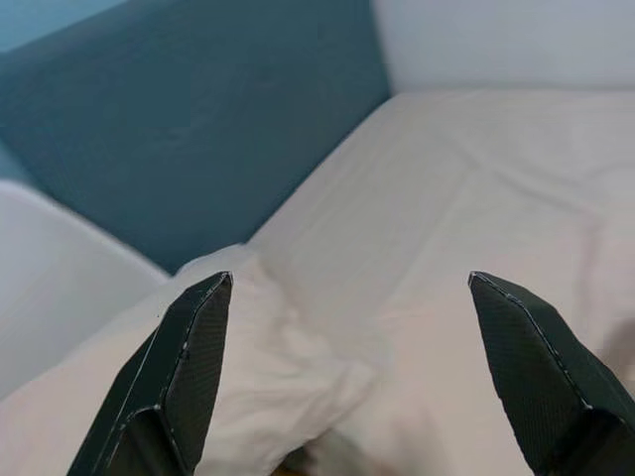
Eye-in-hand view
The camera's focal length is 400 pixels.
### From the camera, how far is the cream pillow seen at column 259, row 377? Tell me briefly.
0.496 metres.

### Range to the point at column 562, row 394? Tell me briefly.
Close to 0.071 metres.

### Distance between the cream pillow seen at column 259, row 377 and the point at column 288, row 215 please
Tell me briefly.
Around 0.440 metres.

